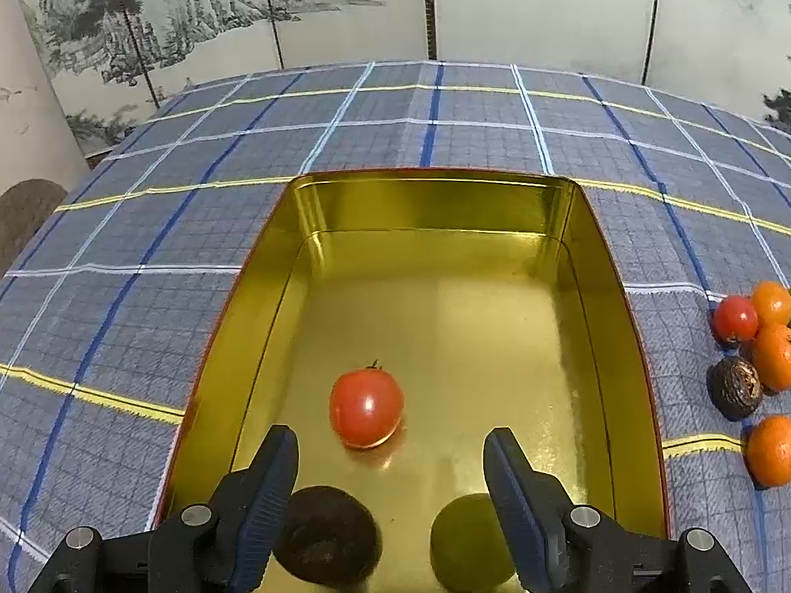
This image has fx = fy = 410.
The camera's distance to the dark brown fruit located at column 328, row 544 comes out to 13.2 centimetres.
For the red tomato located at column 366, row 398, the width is 3.1 centimetres.
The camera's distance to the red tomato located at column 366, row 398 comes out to 16.4 centimetres.
